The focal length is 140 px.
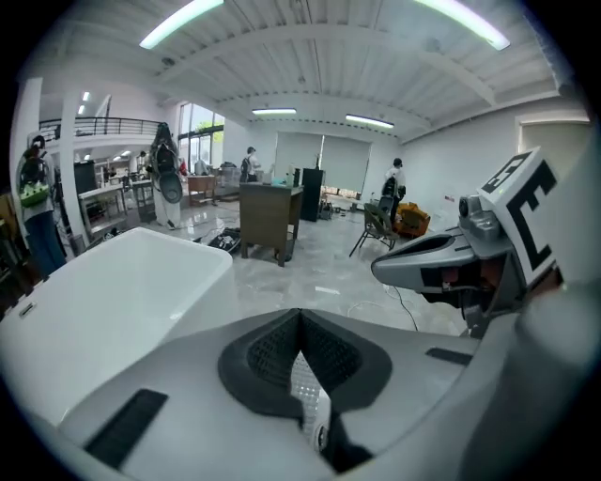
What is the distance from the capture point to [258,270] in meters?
1.30

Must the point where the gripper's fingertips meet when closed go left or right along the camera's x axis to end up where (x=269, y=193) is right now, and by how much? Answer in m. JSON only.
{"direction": "left", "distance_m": 0.242}

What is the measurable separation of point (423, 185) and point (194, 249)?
4.42m

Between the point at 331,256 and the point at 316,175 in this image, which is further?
the point at 316,175

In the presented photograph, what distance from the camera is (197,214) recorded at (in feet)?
8.46

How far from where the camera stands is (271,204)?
1.15 m

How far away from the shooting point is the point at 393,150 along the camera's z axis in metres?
3.79

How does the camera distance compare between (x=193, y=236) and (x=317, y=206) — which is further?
(x=317, y=206)

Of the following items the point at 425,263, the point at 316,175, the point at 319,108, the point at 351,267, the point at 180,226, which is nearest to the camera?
the point at 425,263

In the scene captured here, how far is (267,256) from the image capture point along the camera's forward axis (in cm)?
152.3

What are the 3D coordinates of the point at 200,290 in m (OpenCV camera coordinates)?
(-0.247, 0.127, 0.306)

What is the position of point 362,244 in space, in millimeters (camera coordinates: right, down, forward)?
(951, 65, 2029)

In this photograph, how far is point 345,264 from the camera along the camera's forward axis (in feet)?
5.12

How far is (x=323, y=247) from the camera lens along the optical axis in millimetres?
1901

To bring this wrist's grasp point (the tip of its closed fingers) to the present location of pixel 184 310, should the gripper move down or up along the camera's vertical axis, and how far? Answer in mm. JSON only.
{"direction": "down", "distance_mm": 102}

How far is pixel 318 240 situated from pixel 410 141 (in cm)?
450.4

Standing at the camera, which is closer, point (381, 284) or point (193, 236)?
point (381, 284)

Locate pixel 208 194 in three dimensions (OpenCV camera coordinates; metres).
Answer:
(-2.526, -1.285, 3.519)

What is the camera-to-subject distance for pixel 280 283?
3.850 ft

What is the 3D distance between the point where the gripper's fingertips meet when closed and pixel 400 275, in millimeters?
90

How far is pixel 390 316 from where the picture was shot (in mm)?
922

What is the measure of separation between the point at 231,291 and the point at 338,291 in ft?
3.10

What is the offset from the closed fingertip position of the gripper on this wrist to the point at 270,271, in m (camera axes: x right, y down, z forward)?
(-0.271, 0.237, 1.203)

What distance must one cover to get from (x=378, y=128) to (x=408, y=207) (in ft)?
8.92

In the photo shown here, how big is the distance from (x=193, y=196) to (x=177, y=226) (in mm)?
1595

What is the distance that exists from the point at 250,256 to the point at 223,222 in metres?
1.27

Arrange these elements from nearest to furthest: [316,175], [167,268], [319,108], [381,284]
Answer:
[167,268] → [381,284] → [316,175] → [319,108]
